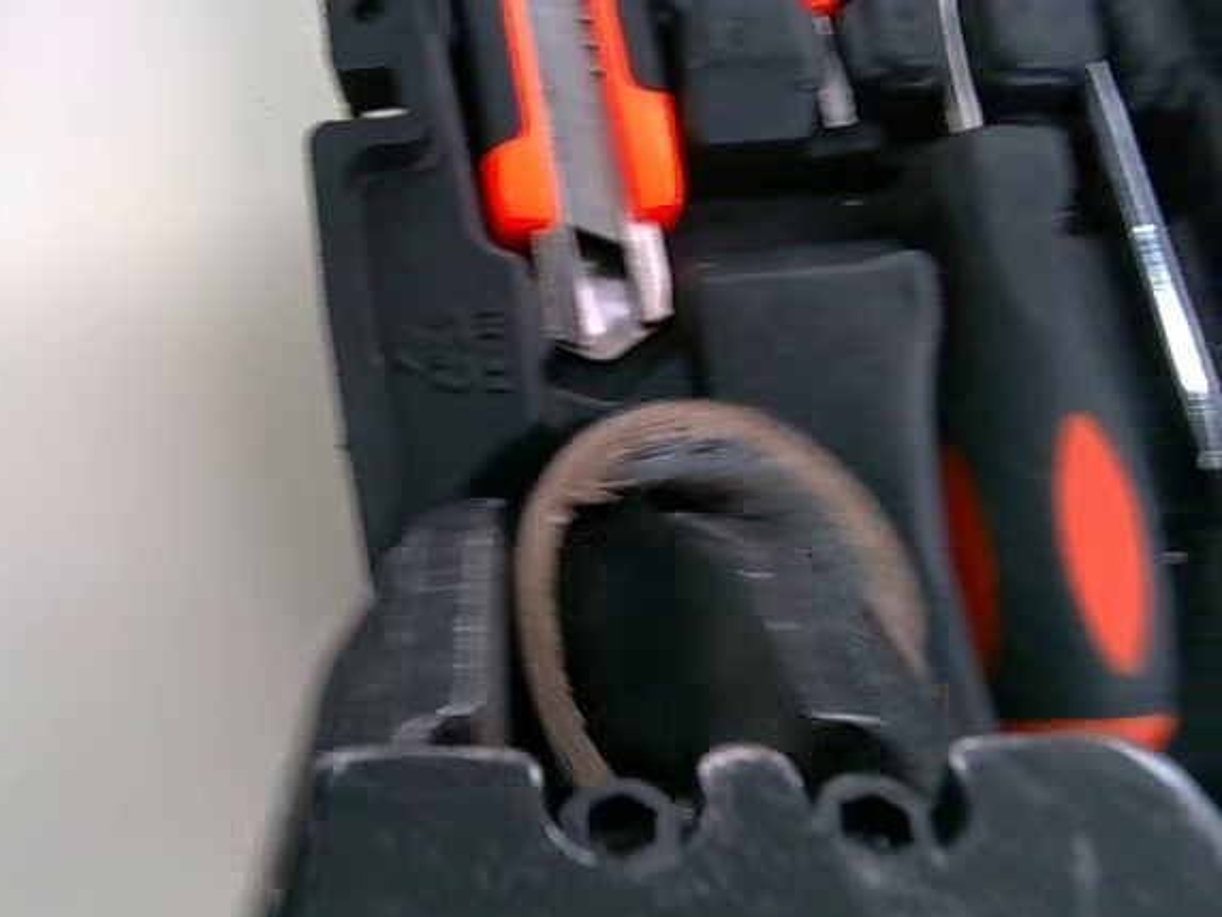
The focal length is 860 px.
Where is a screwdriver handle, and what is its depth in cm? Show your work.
Location: (1054, 514)
Endpoints: (948, 458), (1131, 427)
Apparent span = √((1131 - 948)² + (458 - 427)²) = 186 px
True span ≈ 2.4 cm
Distance from the camera = focal length · true span / apparent span = 860 · 2.4 / 186 = 11.1 cm
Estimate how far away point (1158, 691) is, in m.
0.106
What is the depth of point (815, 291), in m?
0.117
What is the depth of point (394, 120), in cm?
11.4
